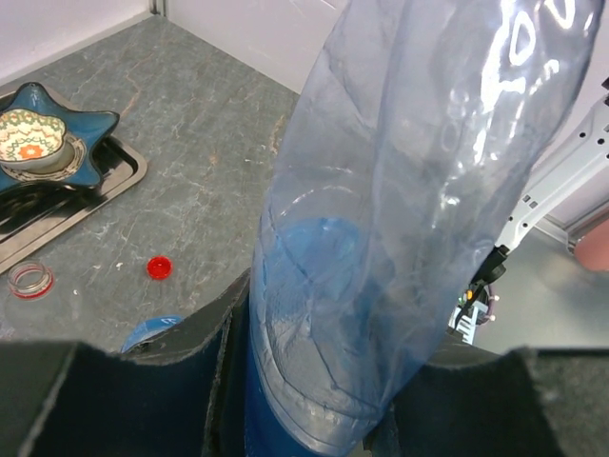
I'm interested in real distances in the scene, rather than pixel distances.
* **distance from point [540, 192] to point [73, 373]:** 493 millimeters
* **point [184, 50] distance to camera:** 753 millimeters
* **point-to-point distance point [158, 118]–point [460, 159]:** 663 millimeters
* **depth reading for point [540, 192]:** 430 millimeters
